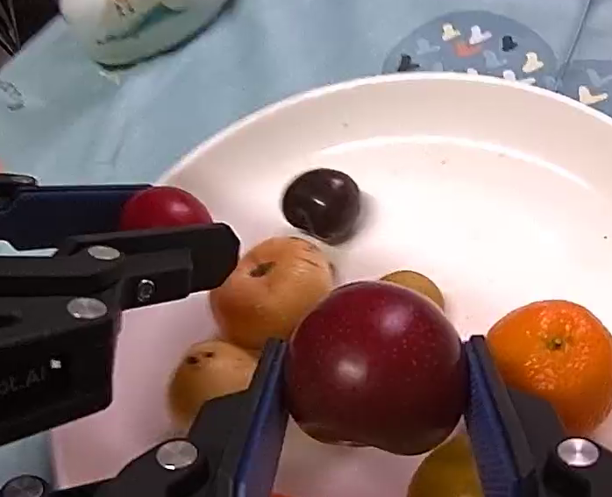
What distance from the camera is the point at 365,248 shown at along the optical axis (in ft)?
0.72

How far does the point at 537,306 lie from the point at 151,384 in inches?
5.83

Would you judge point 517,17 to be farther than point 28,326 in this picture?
Yes

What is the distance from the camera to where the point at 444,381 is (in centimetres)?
10.0

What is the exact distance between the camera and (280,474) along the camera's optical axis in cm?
17.7

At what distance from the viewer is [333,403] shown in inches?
3.94

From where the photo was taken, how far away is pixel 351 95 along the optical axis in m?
0.24

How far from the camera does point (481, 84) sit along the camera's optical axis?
218 millimetres

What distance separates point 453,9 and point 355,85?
0.395ft

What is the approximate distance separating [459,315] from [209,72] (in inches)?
8.99

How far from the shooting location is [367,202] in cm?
23.2

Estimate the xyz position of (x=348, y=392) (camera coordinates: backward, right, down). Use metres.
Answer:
(-0.099, 0.008, 0.027)

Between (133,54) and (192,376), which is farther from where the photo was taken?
(133,54)

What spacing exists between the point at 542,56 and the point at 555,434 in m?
0.24

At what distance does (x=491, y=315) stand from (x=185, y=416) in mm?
113

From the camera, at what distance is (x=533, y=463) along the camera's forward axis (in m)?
0.07

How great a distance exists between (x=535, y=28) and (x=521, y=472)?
279mm

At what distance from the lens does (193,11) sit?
349 mm

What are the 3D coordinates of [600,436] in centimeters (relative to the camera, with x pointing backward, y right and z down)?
(-15.0, 9.4, 6.4)

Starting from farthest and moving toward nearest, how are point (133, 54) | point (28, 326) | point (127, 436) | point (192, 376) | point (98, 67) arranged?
point (98, 67) → point (133, 54) → point (127, 436) → point (192, 376) → point (28, 326)

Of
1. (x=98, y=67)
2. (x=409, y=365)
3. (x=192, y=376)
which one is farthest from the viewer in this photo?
(x=98, y=67)

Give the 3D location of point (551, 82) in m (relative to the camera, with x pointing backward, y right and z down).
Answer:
(-0.250, 0.127, -0.086)

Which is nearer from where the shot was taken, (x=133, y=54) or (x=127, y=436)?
(x=127, y=436)
